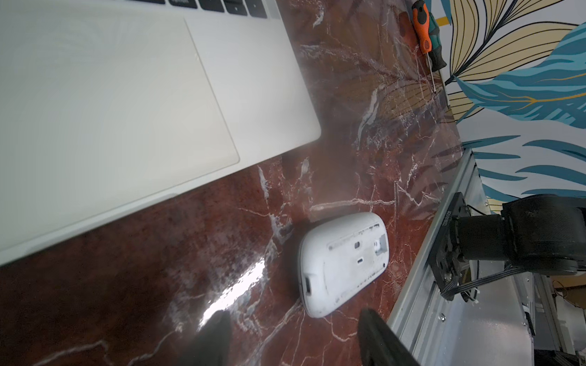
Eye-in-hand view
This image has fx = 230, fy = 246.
How far is the point at (155, 301) from where the picture was taken?
A: 32 millimetres
B: 112 millimetres
C: 60 millimetres
Answer: B
Need to know if the point at (519, 15) is further from the camera than the point at (419, 324).
A: No
B: Yes
Answer: B
Please give distance of the point at (155, 301) from the point at (324, 262).
A: 47 millimetres
B: 23 millimetres
C: 11 millimetres
D: 96 millimetres
Answer: D
